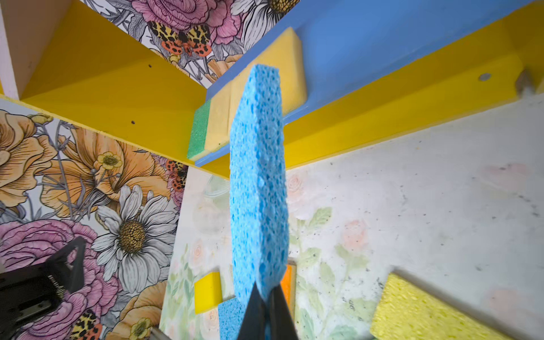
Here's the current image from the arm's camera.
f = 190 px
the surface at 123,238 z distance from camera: 64 cm
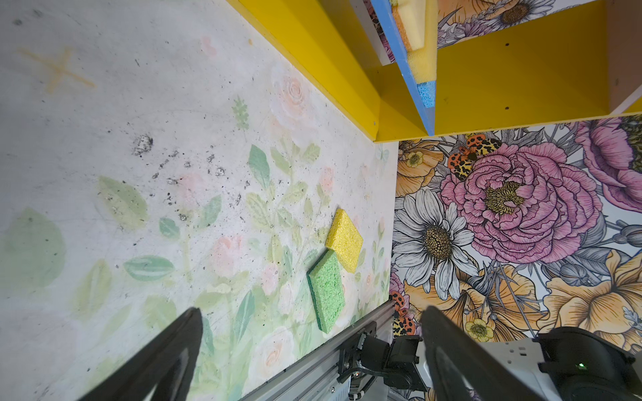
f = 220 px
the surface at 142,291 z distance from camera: 18 cm
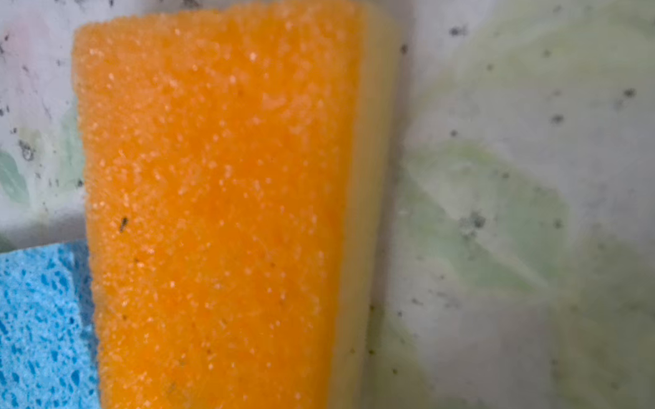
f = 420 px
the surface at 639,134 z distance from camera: 8 cm
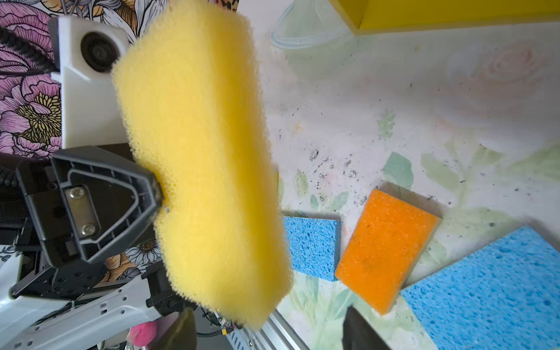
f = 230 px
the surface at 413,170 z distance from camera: 26 cm
